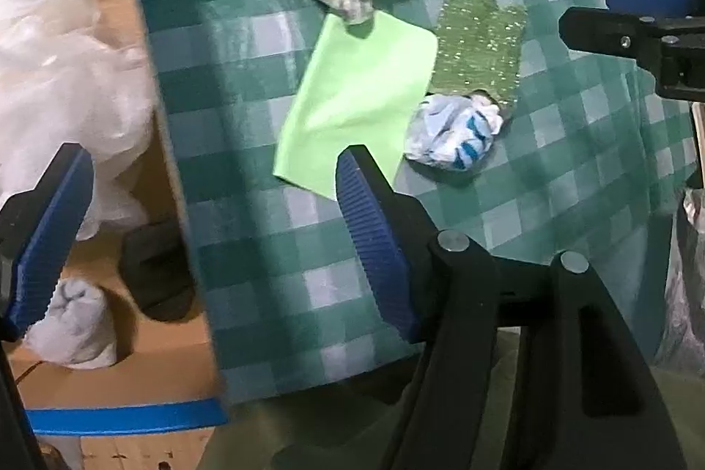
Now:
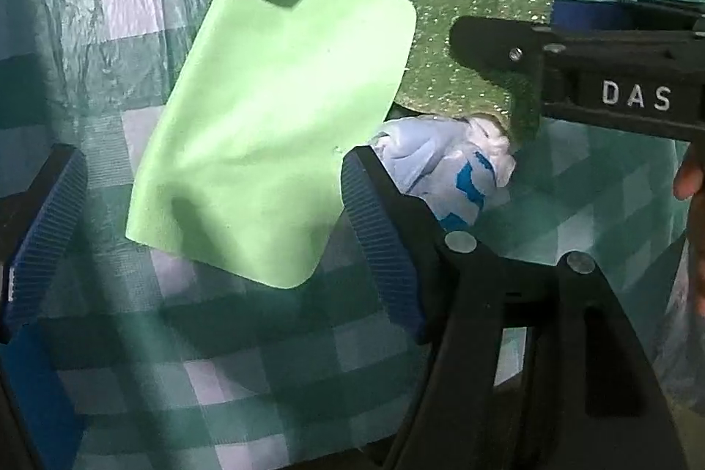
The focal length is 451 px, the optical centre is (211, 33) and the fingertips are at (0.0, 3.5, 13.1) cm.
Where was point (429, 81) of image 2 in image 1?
[447, 78]
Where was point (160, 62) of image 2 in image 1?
[290, 70]
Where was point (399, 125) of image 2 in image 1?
[432, 97]
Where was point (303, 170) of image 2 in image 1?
[378, 131]
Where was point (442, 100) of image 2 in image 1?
[455, 87]
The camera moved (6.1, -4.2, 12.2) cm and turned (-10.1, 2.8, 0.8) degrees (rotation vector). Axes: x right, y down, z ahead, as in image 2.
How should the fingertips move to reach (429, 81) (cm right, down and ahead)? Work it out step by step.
In image 1: (447, 78)
Lens distortion: large, but it has little effect on this depth
With the camera's turn undone = (447, 78) rotated by (10.1, -2.8, -0.8) degrees = (419, -5)
Shift in y = -5 - 81 = -86 px
Pixels from centre = -5 - 33 = -38 px
Depth = (focal length × move down - pixels from centre × move ahead) / shift = (451 × (-4.2) - (-38) × 12.2) / (-86) = (-1894.2 - (-463.6)) / (-86) = -1430.6 / (-86) = 16.6 cm
Right of the camera ≈ 8.8 cm
Down from the camera ≈ 2.0 cm
From the fingertips = (right, down, depth) - fingertips = (8.8, 2.0, 16.6) - (0.0, 3.5, 13.1) = (8.8, -1.5, 3.5) cm
Between the fingers? no
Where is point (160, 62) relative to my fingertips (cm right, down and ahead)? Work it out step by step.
In image 1: (290, 70)
Lens distortion: small
With the camera's turn undone = (290, 70) rotated by (10.1, -2.8, -0.8) degrees = (267, -11)
Shift in x = 267 - 160 = 107 px
Pixels from centre = 267 - 211 = 56 px
Depth = (focal length × move right - pixels from centre × move ahead) / shift = (451 × 6.1 - 56 × 12.2) / 107 = (2751.1 - 683.2) / 107 = 2067.9 / 107 = 19.3 cm
Right of the camera = (x - centre x) × depth / focal length = (160 - 211) × 19.3 / 451 = -2.2 cm
Down from the camera = (y - centre y) × depth / focal length = (62 - 33) × 19.3 / 451 = 1.2 cm
From the fingertips = (right, down, depth) - fingertips = (-2.2, 1.2, 19.3) - (0.0, 3.5, 13.1) = (-2.2, -2.3, 6.2) cm
Between the fingers? no
